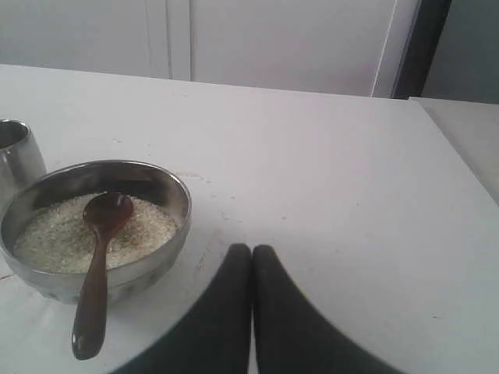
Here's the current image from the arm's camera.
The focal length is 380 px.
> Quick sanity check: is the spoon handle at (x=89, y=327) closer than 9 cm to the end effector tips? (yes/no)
no
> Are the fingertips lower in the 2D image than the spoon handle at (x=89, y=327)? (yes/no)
no
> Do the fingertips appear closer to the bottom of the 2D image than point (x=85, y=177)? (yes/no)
yes
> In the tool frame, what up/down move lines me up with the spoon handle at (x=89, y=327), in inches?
down by 2.9 in
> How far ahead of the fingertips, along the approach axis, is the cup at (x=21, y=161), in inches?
9.8 in
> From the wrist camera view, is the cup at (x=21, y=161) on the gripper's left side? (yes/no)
yes
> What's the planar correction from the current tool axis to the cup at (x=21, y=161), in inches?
left by 8.4 in, down by 1.8 in
